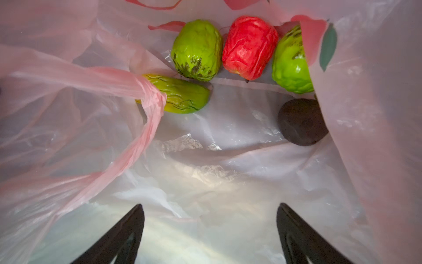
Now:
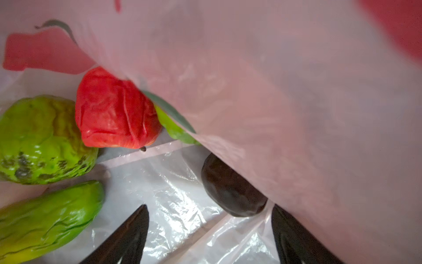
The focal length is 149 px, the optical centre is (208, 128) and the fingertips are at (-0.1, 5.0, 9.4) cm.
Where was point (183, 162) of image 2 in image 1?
[264, 99]
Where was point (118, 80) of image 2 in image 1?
[266, 34]
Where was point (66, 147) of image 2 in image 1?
[214, 64]
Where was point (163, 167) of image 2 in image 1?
[249, 97]
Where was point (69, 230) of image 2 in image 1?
[191, 107]
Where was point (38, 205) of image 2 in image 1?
[183, 84]
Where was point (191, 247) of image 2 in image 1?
[250, 151]
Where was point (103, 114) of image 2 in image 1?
[248, 51]
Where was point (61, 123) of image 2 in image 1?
[217, 47]
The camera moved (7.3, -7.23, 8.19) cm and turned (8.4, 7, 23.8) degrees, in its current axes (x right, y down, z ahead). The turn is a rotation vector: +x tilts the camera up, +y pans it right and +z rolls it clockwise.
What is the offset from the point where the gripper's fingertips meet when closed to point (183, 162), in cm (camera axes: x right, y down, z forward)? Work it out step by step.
Match in image 1: (264, 99)
Lens distortion: small
Without the rotation = (264, 99) rotated by (-8.4, -7, -23.8) degrees = (232, 106)
Shift in y = 106 - 162 = -56 px
Pixels from centre = 106 - 128 = -22 px
Depth = (focal length · move down - pixels from centre · move ahead) / shift = (149 · (-7.23) - (-22) · 8.19) / (-56) = (-1077.27 - (-180.18)) / (-56) = -897.09 / (-56) = 16.0 cm
Right of the camera ≈ -2.7 cm
Down from the camera ≈ 3.4 cm
Offset = (right, down, depth) - fingertips = (-2.7, 3.4, 16.0) - (-0.1, 5.0, 9.4) = (-2.6, -1.6, 6.6) cm
Between the fingers? no
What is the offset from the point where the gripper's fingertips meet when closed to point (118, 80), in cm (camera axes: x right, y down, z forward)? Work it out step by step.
Match in image 1: (266, 34)
Lens distortion: small
Without the rotation = (266, 34) rotated by (-8.4, -7, -23.8) degrees = (209, 53)
Shift in x = 209 - 118 = 91 px
Pixels from centre = 209 - 208 = 1 px
Depth = (focal length · move right - pixels from centre · move ahead) / shift = (149 · 7.3 - 1 · 8.19) / 91 = (1087.7 - 8.19) / 91 = 1079.51 / 91 = 11.9 cm
Right of the camera ≈ -7.2 cm
Down from the camera ≈ -3.6 cm
Offset = (right, down, depth) - fingertips = (-7.2, -3.6, 11.9) - (-0.1, 5.0, 9.4) = (-7.1, -8.6, 2.5) cm
Between the fingers? no
